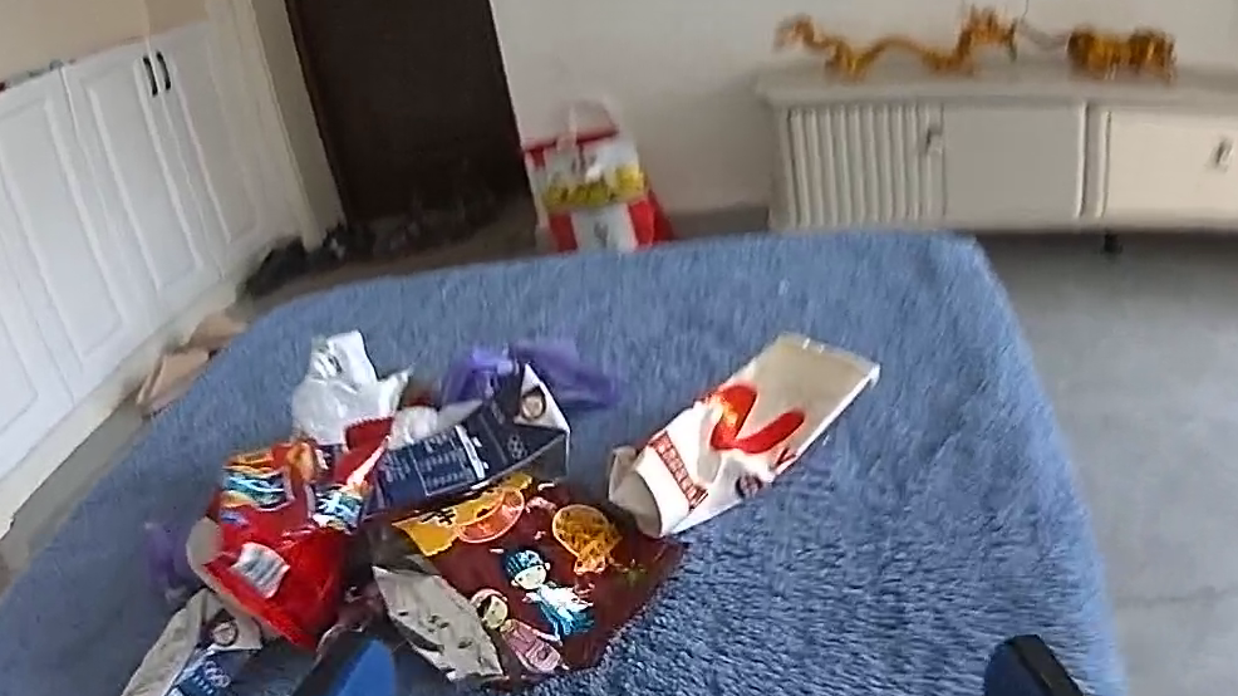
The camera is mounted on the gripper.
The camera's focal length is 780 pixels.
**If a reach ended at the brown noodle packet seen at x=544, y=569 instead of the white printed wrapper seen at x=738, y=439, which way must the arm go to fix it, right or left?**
right

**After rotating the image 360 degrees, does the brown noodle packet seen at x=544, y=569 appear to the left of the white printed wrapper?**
yes

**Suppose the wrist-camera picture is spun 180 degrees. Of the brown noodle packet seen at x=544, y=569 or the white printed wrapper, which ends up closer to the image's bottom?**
the white printed wrapper

